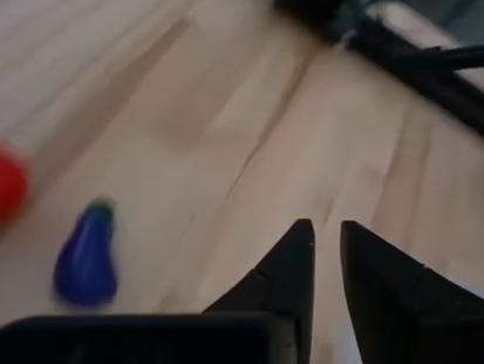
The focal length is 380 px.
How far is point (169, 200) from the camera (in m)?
0.30
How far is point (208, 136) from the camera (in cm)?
34.9
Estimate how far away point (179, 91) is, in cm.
36.1
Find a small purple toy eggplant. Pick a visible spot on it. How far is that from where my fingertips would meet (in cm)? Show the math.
Where the fingertips would meet: pixel (328, 241), depth ≈ 11.0 cm
Small purple toy eggplant: pixel (86, 283), depth ≈ 22.7 cm
Forward = object depth - fingertip depth = 22.7 - 11.0 = 11.7 cm
Right of the fingertips ≈ -13.5 cm
Down from the fingertips ≈ 4.6 cm
Straight-line distance = √(forward² + right² + down²) = √(11.7² + (-13.5)² + 4.6²) = 18.4 cm
